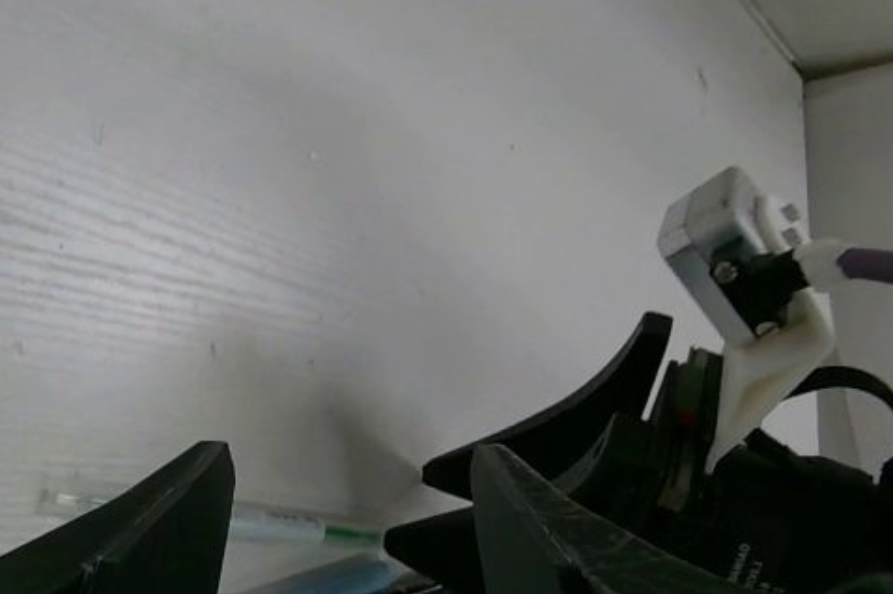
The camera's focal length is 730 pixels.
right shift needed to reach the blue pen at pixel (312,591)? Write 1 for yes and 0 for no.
0
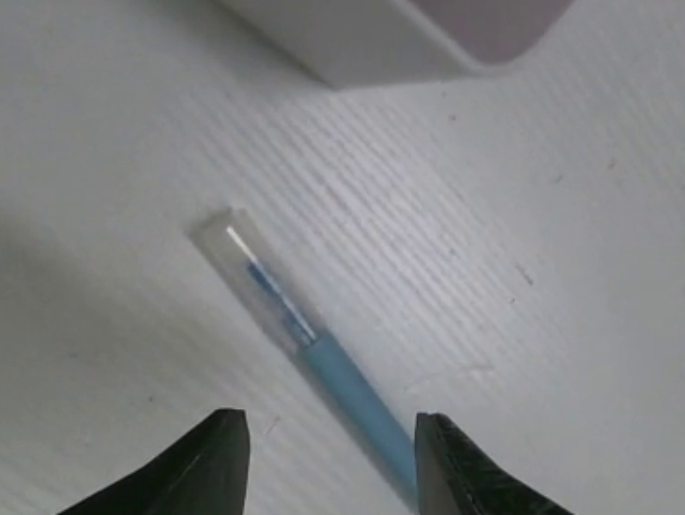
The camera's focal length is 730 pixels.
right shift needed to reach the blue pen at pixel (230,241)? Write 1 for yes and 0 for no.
0
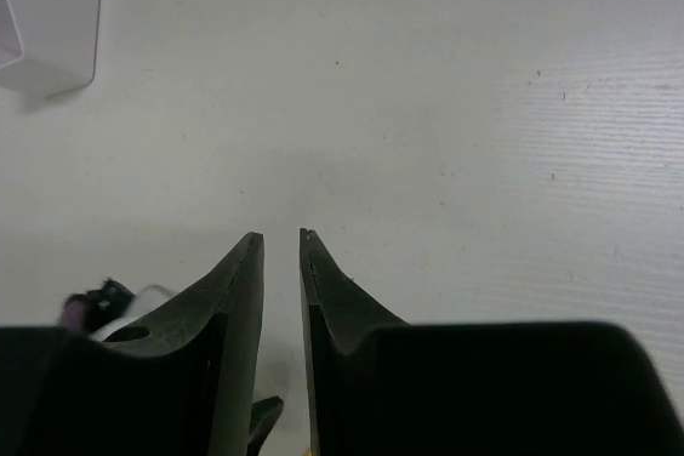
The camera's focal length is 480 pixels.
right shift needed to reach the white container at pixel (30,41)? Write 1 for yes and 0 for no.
0
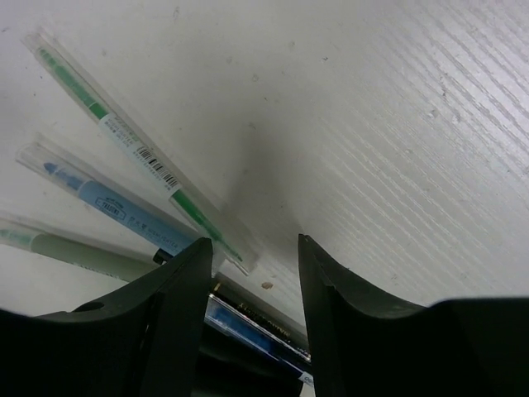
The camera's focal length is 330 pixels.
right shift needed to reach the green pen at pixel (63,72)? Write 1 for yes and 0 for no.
0
